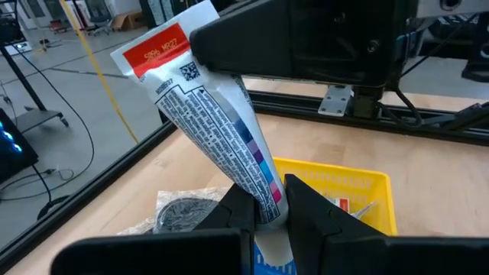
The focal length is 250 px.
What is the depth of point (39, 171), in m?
1.885
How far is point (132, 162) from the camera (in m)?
0.453
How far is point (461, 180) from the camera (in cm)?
34.4
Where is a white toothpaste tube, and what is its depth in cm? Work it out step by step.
Pixel: (199, 96)
Endpoints: (159, 26), (274, 227)
Span in pixels = √((274 − 159)² + (227 − 26)²) = 232 px
Physical span ≈ 7.7 cm
Distance = focal length × physical span ÷ span in pixels = 250 × 7.7 ÷ 232 = 8.3 cm
